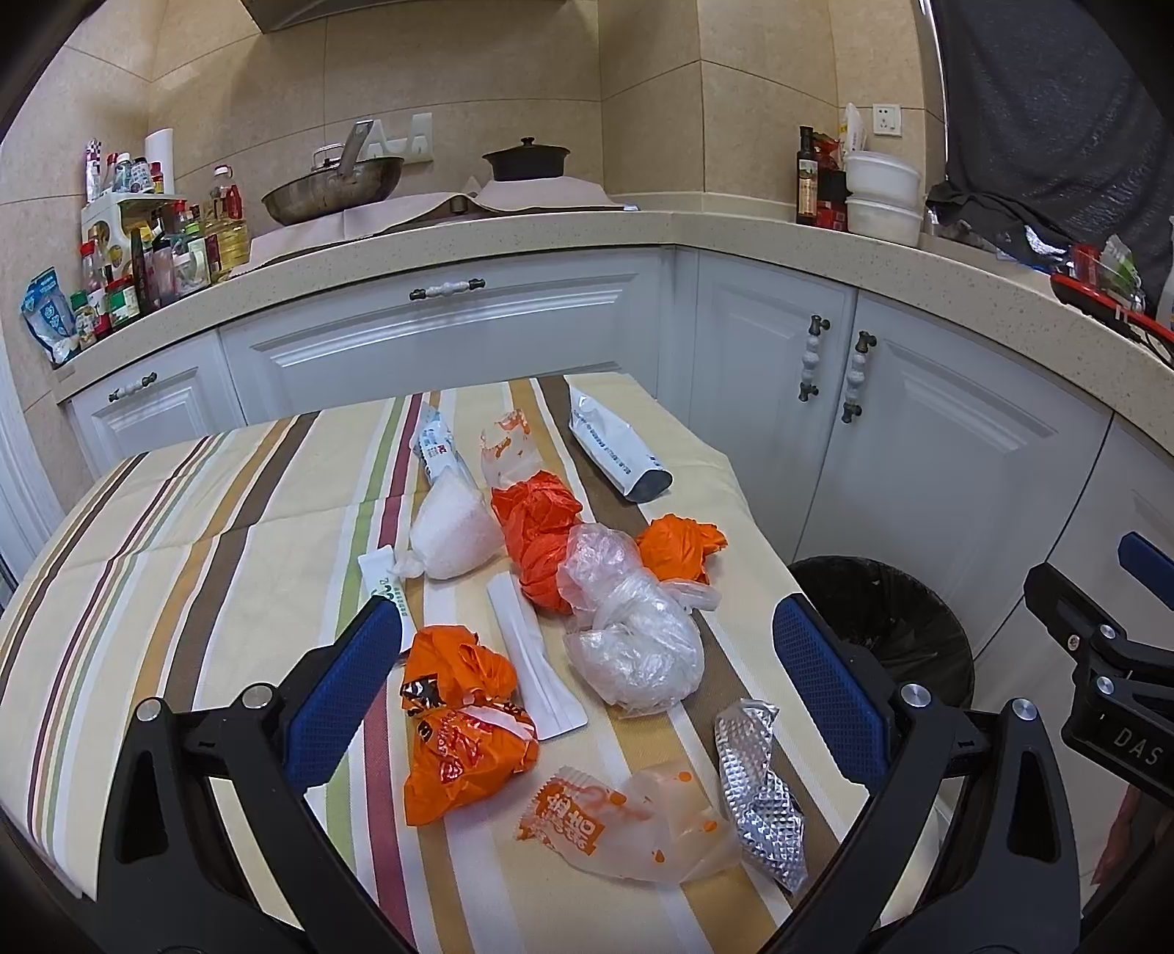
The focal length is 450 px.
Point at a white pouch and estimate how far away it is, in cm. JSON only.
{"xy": [605, 435], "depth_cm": 33.0}
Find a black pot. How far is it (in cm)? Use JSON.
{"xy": [527, 160], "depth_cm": 77.4}
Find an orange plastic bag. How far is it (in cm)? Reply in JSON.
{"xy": [475, 740], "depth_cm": 12.7}
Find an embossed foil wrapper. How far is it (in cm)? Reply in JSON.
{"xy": [764, 813], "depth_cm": 11.5}
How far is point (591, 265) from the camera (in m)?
0.702
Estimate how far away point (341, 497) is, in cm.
30.8
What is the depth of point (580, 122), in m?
1.002
